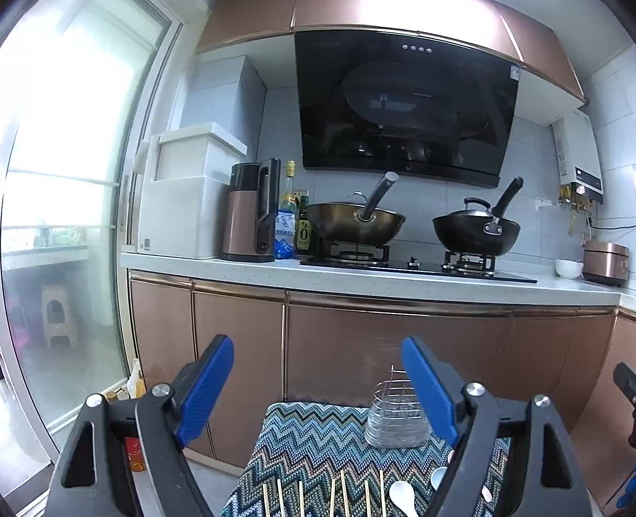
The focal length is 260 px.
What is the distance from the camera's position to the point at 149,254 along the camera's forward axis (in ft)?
2.051

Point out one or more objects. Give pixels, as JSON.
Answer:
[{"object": "white spoon", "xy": [403, 494]}, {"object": "glass door", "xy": [61, 193]}]

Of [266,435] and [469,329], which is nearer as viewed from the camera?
[266,435]

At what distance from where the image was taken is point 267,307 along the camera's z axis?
58.1 cm

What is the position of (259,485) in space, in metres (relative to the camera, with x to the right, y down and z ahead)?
(-0.099, 0.381, 0.301)

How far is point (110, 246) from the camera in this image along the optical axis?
29.77 inches

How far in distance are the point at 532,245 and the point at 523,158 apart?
17.81 inches

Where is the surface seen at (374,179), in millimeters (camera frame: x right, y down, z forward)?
(248, -346, 1077)

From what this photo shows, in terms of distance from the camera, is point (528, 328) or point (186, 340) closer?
point (528, 328)

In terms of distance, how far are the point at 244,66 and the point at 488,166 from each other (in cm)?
111.2

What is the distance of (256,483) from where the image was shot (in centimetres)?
30.2

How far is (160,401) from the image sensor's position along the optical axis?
0.065 metres

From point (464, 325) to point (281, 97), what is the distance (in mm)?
1239

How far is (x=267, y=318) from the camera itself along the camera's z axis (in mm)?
583

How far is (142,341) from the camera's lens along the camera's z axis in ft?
2.156

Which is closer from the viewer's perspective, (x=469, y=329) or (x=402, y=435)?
(x=402, y=435)

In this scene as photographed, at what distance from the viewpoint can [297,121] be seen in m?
1.104

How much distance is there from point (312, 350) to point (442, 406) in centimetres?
53.2
